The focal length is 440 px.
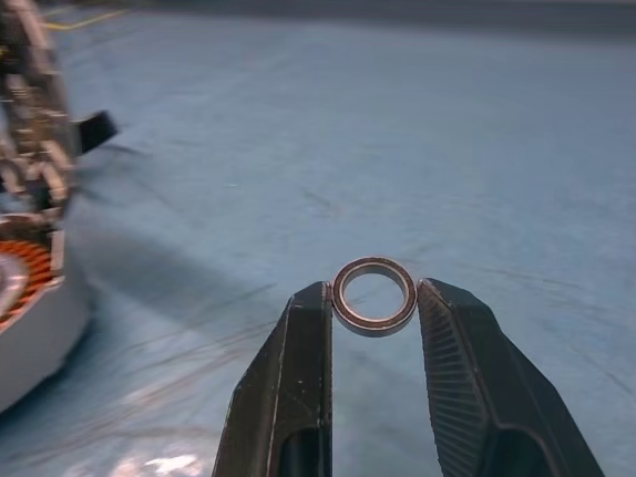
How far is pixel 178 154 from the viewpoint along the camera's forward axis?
0.290 metres

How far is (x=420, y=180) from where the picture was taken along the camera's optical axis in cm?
23.2

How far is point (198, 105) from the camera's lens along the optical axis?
35.2 cm

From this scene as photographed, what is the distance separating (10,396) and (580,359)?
0.182 metres

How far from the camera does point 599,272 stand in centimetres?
16.8

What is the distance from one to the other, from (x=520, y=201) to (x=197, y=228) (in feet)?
0.520

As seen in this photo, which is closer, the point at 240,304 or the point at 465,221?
the point at 240,304

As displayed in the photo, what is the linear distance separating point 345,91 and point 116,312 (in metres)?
0.236

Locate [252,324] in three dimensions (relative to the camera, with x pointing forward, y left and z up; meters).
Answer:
(0.170, 0.025, -0.034)

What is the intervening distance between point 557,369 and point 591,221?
8.4 cm

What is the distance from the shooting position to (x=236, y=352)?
0.160 metres

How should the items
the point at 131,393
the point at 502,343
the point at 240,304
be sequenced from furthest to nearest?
the point at 240,304, the point at 131,393, the point at 502,343

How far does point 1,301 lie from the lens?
0.149 meters

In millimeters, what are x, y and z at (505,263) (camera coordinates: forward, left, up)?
(178, -77, -10)

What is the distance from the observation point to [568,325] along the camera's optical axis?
0.151 metres

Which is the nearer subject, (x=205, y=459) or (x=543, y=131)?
(x=205, y=459)

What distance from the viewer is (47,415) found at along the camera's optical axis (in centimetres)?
14.9
